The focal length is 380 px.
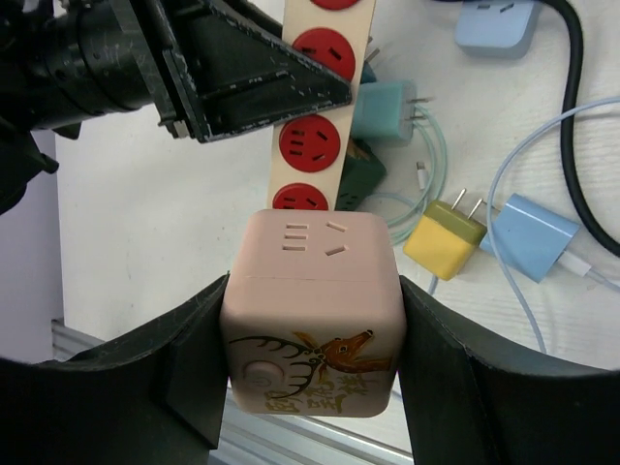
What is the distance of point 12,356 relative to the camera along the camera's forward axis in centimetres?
70.0

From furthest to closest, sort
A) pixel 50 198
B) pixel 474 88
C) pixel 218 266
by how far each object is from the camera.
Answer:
pixel 50 198
pixel 218 266
pixel 474 88

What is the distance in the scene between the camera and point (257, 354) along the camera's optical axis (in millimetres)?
113

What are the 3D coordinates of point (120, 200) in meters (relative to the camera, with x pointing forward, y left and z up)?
(0.581, 0.303, 0.059)

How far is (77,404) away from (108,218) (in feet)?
2.100

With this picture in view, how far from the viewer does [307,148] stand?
0.747 ft

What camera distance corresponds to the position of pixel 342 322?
0.107m

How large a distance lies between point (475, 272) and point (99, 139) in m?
0.610

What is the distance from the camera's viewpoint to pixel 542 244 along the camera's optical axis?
22.7 centimetres

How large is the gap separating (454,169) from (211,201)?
28.3 cm

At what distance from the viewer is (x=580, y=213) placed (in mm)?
227

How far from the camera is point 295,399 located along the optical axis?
0.124m

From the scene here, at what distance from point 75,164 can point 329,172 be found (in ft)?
2.068

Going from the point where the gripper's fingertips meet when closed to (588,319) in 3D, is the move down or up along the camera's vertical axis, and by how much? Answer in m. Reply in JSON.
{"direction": "down", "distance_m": 0.033}

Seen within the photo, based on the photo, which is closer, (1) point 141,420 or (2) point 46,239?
(1) point 141,420

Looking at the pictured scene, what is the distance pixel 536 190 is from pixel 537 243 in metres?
0.043

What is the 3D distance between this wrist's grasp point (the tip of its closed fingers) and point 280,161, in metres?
0.109

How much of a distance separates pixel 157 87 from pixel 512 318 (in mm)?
264

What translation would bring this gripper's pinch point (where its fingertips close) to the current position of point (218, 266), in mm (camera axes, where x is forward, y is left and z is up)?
(299, 115, -15)

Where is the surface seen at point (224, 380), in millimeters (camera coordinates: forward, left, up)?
(126, 31, -47)

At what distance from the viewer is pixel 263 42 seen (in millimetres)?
191

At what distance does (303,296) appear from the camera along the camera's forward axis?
0.364 feet

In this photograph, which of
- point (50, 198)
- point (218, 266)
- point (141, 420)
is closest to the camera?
point (141, 420)

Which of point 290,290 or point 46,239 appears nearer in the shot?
point 290,290

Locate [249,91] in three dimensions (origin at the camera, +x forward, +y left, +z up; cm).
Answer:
(20.4, 3.7, 7.9)

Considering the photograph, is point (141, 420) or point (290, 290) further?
point (290, 290)

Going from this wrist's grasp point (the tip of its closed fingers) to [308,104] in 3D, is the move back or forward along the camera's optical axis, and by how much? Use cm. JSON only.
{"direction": "forward", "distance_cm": 5.8}
